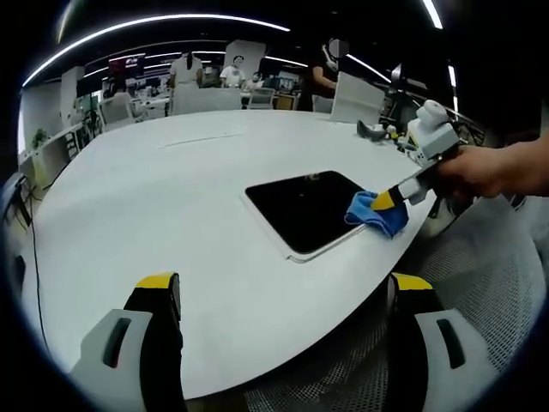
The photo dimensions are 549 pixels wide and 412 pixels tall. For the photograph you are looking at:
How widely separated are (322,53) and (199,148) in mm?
1836

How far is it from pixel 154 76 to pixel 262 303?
4.729m

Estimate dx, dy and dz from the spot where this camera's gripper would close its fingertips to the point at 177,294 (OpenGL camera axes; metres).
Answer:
(-0.060, -0.002, 0.038)

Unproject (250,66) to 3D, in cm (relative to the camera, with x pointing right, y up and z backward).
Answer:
(-78.6, 359.8, -359.7)

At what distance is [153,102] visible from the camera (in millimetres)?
2011

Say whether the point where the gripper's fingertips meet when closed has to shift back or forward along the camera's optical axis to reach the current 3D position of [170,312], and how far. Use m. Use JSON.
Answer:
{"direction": "back", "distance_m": 0.060}

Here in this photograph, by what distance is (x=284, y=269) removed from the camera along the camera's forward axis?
0.201m

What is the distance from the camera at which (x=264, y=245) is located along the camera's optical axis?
228mm

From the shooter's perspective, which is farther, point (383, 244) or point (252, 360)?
point (383, 244)

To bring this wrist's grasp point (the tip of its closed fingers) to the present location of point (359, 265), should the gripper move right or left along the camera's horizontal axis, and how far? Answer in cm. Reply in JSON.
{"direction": "right", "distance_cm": 10.5}

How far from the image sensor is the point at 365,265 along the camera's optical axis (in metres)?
0.214

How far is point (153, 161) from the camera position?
15.47 inches

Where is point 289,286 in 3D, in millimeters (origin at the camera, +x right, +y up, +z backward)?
(9, -86, -185)

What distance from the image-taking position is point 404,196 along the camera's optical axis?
21.6 centimetres

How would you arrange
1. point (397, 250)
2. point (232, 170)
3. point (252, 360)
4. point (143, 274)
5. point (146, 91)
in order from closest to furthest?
point (252, 360), point (143, 274), point (397, 250), point (232, 170), point (146, 91)

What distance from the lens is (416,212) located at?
0.339 m

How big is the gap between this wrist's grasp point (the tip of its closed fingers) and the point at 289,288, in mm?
70

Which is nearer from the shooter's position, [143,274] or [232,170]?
[143,274]

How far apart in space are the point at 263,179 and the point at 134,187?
0.287 m

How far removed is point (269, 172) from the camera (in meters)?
0.390

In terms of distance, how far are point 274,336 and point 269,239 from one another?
4.96 inches

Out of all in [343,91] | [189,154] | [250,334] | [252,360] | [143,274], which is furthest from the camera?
[343,91]

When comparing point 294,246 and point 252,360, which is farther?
point 294,246

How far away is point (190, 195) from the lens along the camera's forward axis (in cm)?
29.3

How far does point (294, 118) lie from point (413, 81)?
4098 mm

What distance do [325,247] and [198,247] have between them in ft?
0.535

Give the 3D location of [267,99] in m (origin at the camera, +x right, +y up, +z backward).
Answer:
(-0.266, 1.978, -2.950)
